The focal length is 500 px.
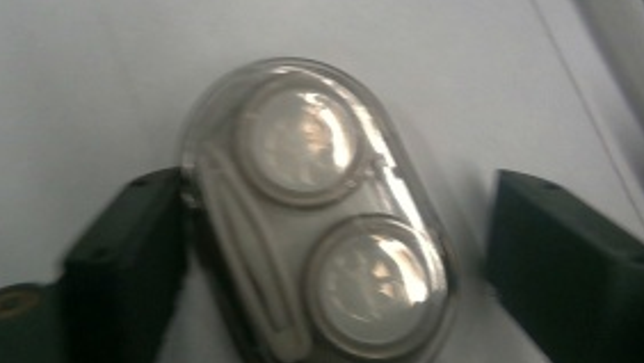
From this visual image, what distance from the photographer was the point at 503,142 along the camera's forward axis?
11.2cm

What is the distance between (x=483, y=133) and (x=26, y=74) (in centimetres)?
10.3

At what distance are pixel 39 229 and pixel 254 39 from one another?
0.063 metres

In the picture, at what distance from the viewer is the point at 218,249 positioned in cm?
9.1

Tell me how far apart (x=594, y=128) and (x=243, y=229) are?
8.1cm

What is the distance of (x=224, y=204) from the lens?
9.0 cm

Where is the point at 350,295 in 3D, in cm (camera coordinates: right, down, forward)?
(0.5, 2.0, 8.9)

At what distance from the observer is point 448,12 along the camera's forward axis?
4.52 inches

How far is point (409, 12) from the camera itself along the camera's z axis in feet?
0.375

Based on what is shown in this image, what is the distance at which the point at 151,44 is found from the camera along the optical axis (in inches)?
4.34

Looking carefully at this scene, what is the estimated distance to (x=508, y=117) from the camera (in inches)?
4.43

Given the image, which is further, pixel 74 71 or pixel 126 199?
pixel 74 71

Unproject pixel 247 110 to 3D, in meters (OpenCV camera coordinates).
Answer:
(-0.014, -0.013, 0.091)

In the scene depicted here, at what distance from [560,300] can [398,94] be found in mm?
56

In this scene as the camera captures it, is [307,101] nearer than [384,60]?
Yes

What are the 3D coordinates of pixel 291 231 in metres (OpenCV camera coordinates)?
(-0.006, 0.009, 0.090)

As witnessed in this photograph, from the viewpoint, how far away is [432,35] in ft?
0.374

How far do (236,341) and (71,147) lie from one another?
5.6cm

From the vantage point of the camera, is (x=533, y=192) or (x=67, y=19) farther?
(x=67, y=19)

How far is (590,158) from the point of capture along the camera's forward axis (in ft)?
0.369
